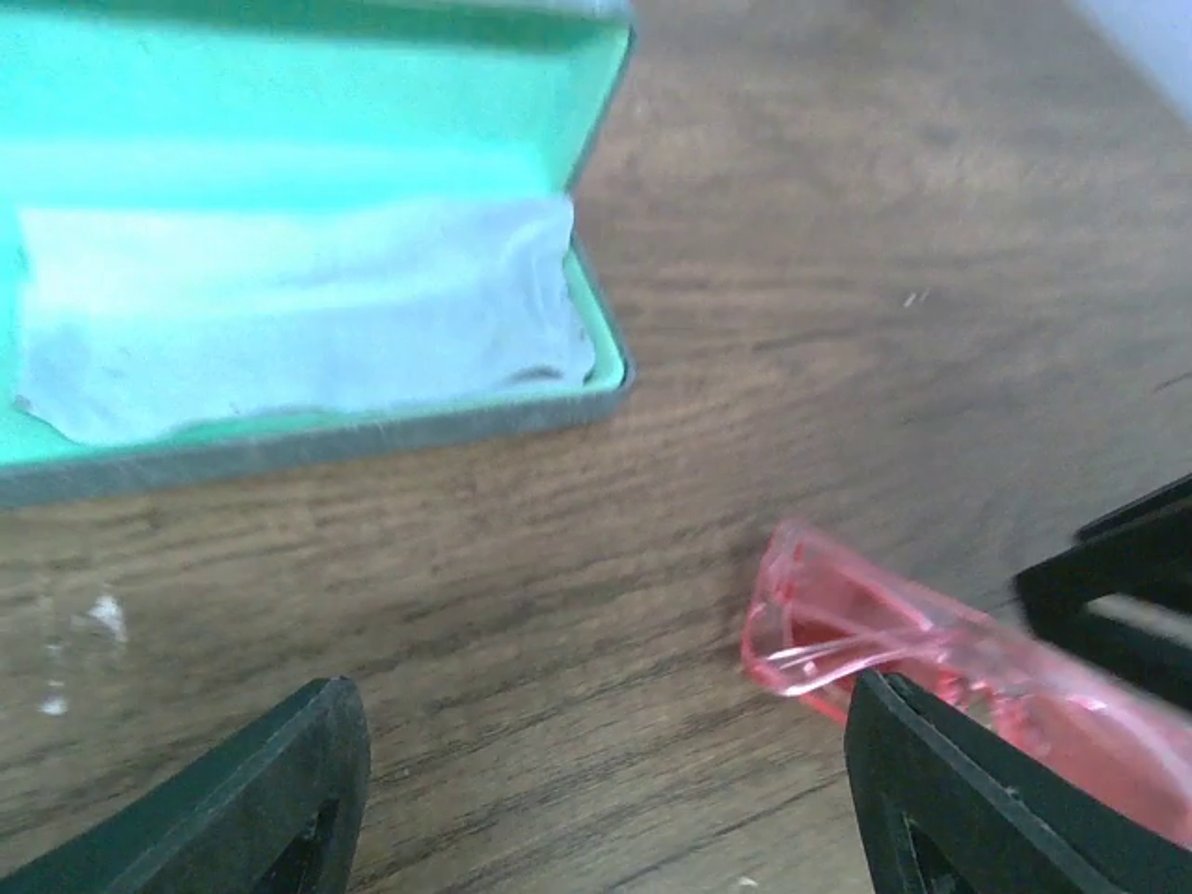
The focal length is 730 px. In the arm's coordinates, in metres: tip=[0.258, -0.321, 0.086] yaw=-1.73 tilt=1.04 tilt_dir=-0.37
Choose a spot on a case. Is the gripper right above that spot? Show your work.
Case: pixel (317, 112)
Where the gripper would land: (497, 794)
Gap right in the picture ≈ -0.065 m
Gap up in the picture ≈ 0.145 m
Picture right, in the arm's axes = (cos(yaw), sin(yaw)) = (cos(-1.73), sin(-1.73)) = (-0.159, -0.987)
Picture up, in the arm's axes = (-sin(yaw), cos(yaw)) = (0.987, -0.159)
Move = gap right · picture right + gap up · picture up = -0.065 · (-0.159, -0.987) + 0.145 · (0.987, -0.159) = (0.153, 0.041) m
New position = tip + move = (0.258, -0.321) + (0.153, 0.041) = (0.411, -0.280) m
Distance to move = √(0.153² + 0.041²) = 0.158 m
Lined up (within 0.02 m)? 0.158 ≥ 0.02, so no
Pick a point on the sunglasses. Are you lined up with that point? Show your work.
Sunglasses: pixel (876, 624)
Where the gripper would land: (497, 794)
Gap right in the picture ≈ 0.104 m
Gap up in the picture ≈ 0.047 m
Picture right, in the arm's axes = (cos(yaw), sin(yaw)) = (cos(-1.73), sin(-1.73)) = (-0.159, -0.987)
Picture up, in the arm's axes = (-sin(yaw), cos(yaw)) = (0.987, -0.159)
Move = gap right · picture right + gap up · picture up = 0.104 · (-0.159, -0.987) + 0.047 · (0.987, -0.159) = (0.030, -0.110) m
New position = tip + move = (0.258, -0.321) + (0.030, -0.110) = (0.288, -0.431) m
Distance to move = √(0.030² + (-0.110)²) = 0.114 m
Lined up (within 0.02 m)? 0.114 ≥ 0.02, so no
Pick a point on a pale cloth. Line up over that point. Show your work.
Pale cloth: pixel (298, 326)
Where the gripper would land: (497, 794)
Gap right in the picture ≈ -0.061 m
Gap up in the picture ≈ 0.105 m
Picture right, in the arm's axes = (cos(yaw), sin(yaw)) = (cos(-1.73), sin(-1.73)) = (-0.159, -0.987)
Picture up, in the arm's axes = (-sin(yaw), cos(yaw)) = (0.987, -0.159)
Move = gap right · picture right + gap up · picture up = -0.061 · (-0.159, -0.987) + 0.105 · (0.987, -0.159) = (0.113, 0.044) m
New position = tip + move = (0.258, -0.321) + (0.113, 0.044) = (0.371, -0.277) m
Distance to move = √(0.113² + 0.044²) = 0.121 m
Lined up before the move (within 0.02 m)? 0.121 ≥ 0.02, so no
